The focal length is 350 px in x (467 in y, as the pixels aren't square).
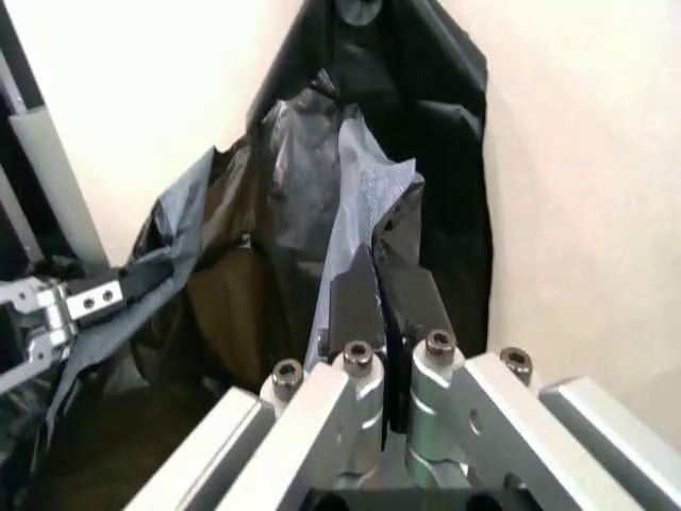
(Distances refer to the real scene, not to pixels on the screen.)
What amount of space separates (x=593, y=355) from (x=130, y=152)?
0.736 meters

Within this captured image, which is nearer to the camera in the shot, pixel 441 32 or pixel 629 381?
pixel 441 32

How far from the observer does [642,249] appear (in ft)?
1.228

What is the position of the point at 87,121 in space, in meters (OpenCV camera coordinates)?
(-0.434, -0.177, 0.603)

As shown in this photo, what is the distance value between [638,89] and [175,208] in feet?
1.389

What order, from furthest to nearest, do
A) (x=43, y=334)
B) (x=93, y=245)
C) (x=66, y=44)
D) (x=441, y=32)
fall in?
(x=93, y=245) → (x=66, y=44) → (x=441, y=32) → (x=43, y=334)

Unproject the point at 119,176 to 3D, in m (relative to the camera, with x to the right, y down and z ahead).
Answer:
(-0.391, -0.109, 0.623)

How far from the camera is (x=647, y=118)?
0.333 m

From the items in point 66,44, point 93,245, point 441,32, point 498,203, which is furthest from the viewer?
point 93,245

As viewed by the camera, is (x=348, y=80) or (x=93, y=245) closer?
(x=348, y=80)

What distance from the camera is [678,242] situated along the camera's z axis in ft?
1.183

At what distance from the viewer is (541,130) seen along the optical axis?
0.369 meters

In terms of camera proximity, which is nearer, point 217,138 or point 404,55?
point 404,55

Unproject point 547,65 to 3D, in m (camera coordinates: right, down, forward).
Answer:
(0.214, -0.145, 0.347)

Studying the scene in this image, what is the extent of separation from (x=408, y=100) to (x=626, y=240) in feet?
0.882

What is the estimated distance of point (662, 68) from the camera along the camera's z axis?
31.7cm

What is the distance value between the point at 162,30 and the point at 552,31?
0.488m

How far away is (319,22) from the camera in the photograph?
1.183ft

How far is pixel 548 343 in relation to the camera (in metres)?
0.451

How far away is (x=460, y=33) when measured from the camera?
1.053 feet

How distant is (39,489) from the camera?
0.616 metres

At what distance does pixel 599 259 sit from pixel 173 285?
0.444 m

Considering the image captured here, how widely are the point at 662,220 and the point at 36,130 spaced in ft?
4.220
